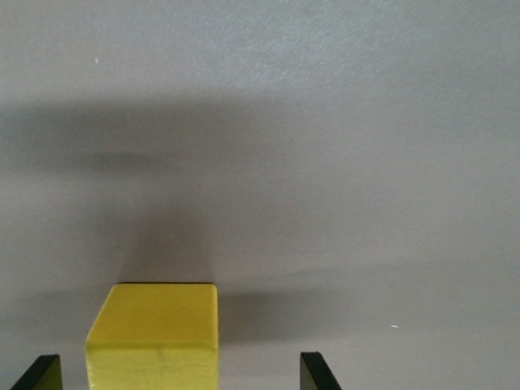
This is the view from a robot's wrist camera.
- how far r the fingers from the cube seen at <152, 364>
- 0.9 inches
